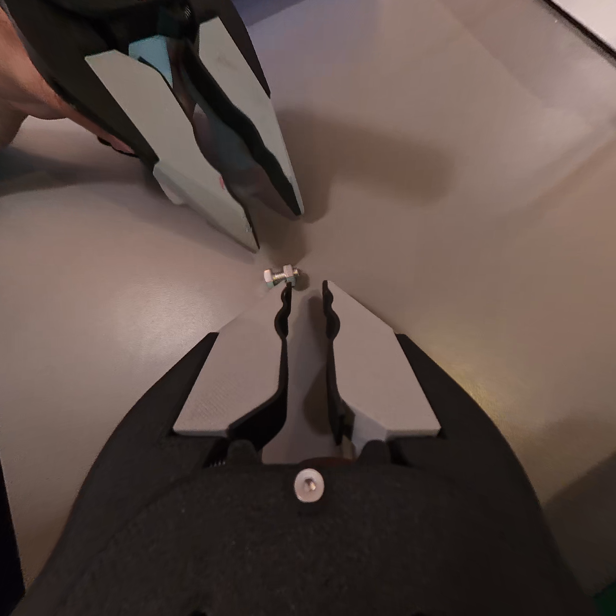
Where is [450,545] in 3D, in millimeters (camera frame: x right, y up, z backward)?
(23, -39, -43)

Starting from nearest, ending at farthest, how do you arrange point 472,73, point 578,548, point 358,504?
point 358,504 < point 578,548 < point 472,73

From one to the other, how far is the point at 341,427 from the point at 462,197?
0.18 meters

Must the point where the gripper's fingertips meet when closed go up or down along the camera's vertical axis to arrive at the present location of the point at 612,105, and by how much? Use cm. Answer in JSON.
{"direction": "up", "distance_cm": 12.8}

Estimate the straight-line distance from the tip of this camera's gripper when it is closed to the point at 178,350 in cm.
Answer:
9.6

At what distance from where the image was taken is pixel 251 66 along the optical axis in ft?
0.46

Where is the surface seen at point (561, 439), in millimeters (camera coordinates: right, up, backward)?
(134, -70, -137)

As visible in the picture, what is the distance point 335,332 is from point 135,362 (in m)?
0.14

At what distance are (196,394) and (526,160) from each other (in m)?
0.24

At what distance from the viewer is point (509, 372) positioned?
0.15 meters

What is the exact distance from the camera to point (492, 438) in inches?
2.44

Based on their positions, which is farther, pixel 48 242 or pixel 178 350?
pixel 48 242

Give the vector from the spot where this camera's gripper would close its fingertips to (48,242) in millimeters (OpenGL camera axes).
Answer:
(-201, 36, -48)

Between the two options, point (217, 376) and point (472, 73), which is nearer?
point (217, 376)

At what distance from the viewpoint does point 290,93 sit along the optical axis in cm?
21.3

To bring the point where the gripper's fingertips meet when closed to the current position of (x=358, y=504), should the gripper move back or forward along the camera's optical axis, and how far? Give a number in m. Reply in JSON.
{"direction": "back", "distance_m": 0.106}

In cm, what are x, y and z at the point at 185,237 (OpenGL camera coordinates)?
(-9.0, 5.2, -19.0)

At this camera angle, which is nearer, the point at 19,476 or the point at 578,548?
the point at 578,548

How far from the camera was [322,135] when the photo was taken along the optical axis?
200mm

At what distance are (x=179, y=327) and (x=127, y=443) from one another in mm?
123

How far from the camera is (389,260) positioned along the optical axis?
17.1 cm

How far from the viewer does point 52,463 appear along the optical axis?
0.524 feet

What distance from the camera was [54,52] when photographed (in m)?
0.10

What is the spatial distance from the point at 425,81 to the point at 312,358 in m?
0.23

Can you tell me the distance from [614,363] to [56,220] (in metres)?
0.39

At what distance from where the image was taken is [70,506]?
0.501 ft

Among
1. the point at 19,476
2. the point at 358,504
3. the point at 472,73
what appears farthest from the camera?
the point at 472,73
